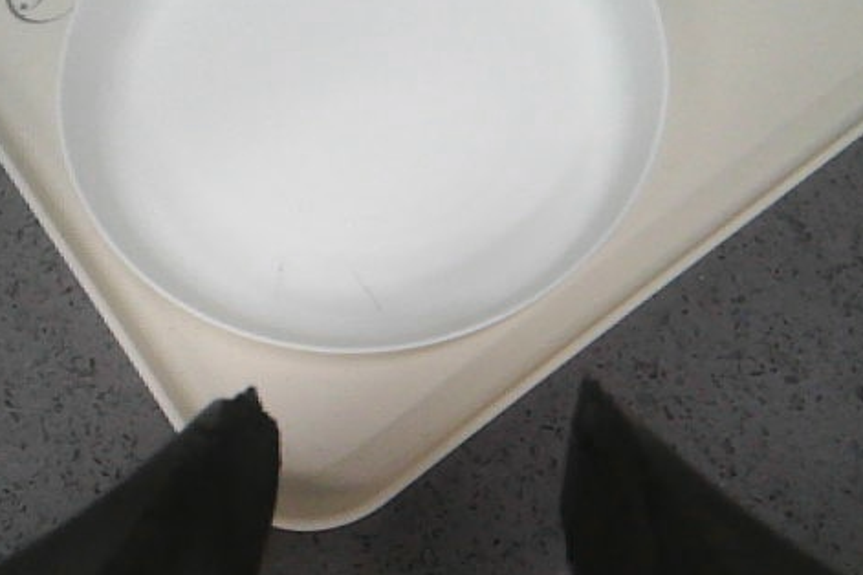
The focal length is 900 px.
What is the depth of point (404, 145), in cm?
28.4
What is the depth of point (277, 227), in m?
0.275
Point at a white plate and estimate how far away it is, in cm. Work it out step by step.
Position in the image: (363, 88)
Edge pixels: (61, 106), (662, 106)
Apparent size = 662 - 61 = 601 px
Actual size ≈ 18.2 cm
Distance = focal length * actual size / apparent size = 900 * 18.2 / 601 = 27.3 cm
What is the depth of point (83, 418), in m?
0.259
